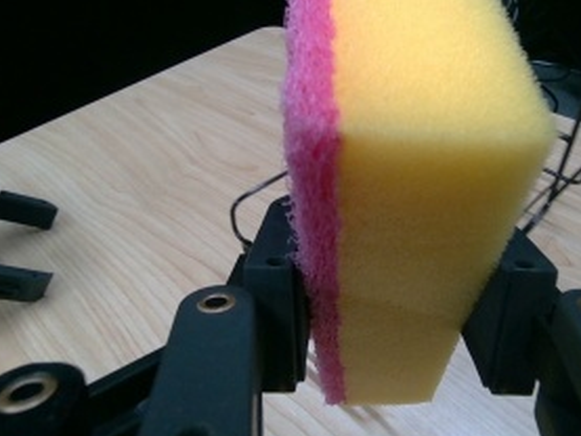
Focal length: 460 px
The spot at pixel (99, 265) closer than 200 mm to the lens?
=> no
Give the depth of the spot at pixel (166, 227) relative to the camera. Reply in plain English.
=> I'd say 374 mm.
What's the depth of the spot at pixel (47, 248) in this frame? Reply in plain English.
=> 377 mm.
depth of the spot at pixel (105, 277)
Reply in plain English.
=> Depth: 345 mm.
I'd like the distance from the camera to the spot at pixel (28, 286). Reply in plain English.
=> 319 mm.
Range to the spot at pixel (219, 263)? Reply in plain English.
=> I'd say 337 mm.
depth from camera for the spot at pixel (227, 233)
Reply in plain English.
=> Close to 358 mm.
